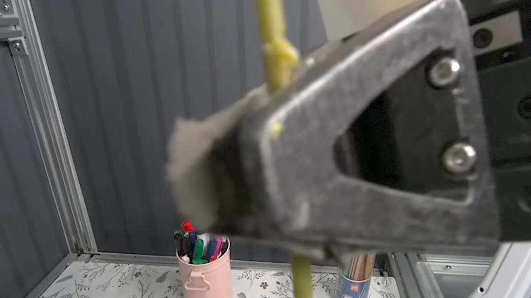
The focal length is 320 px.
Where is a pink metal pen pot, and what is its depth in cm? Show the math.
Pixel: (204, 280)
Edge pixels: (182, 288), (231, 280)
Apparent size = sqrt((231 - 182)^2 + (288 - 280)^2) = 50 px
Actual size ≈ 8.4 cm
Depth = focal length * actual size / apparent size = 320 * 8.4 / 50 = 53.8 cm
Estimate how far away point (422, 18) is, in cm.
7.0
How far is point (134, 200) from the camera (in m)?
0.727
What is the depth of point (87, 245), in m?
0.755
